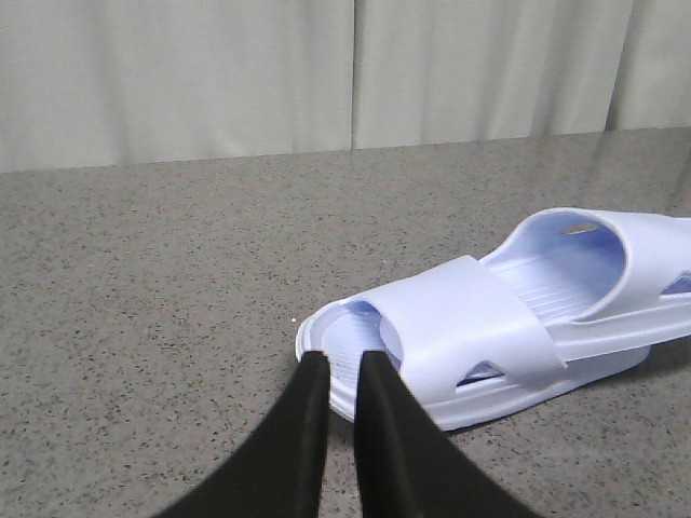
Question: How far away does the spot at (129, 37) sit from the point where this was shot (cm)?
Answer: 50.1 centimetres or so.

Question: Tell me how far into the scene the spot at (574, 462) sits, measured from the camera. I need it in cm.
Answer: I'd say 27.7 centimetres.

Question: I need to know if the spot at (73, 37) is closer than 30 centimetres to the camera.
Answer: No.

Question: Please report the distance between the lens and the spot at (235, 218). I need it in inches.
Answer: The depth is 18.4 inches.

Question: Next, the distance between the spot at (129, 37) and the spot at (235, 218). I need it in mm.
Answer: approx 203 millimetres

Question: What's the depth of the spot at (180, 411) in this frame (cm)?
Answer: Depth: 28.5 centimetres.

